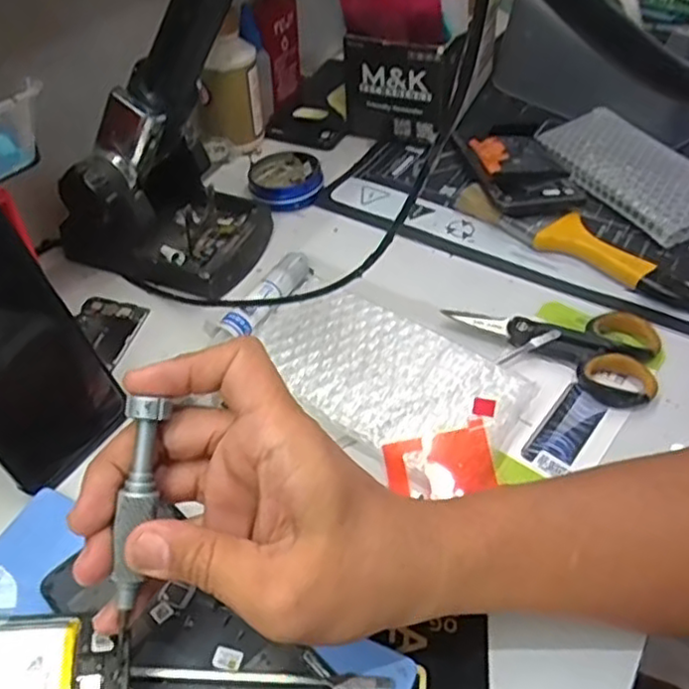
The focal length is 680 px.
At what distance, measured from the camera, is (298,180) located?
0.590m

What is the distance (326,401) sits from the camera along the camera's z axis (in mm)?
405

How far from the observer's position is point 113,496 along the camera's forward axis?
0.264 meters

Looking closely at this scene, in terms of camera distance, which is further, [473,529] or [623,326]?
[623,326]

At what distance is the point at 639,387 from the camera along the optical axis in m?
0.426

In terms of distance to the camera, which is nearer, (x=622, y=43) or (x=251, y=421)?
(x=251, y=421)

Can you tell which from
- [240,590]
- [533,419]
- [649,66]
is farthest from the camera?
[533,419]

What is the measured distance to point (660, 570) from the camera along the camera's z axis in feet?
0.930

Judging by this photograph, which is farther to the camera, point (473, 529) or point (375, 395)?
point (375, 395)

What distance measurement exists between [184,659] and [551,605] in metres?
0.164

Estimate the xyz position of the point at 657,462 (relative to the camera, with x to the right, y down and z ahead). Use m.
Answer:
(0.149, 0.056, 0.322)

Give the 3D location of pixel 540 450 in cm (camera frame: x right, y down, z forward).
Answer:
(11.4, 6.2, 39.4)

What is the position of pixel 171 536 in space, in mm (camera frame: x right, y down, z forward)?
(-66, 74, 259)

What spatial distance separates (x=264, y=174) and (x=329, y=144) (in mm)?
83

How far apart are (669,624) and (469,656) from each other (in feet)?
0.292

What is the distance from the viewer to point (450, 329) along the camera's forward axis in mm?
464

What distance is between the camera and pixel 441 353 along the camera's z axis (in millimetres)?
420

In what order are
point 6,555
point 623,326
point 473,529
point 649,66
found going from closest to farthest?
point 473,529 → point 649,66 → point 6,555 → point 623,326

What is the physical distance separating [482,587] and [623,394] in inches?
7.40

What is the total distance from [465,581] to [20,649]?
0.180 m

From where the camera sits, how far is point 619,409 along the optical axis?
1.350ft

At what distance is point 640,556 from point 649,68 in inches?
8.42

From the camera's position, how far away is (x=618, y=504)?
0.962 feet
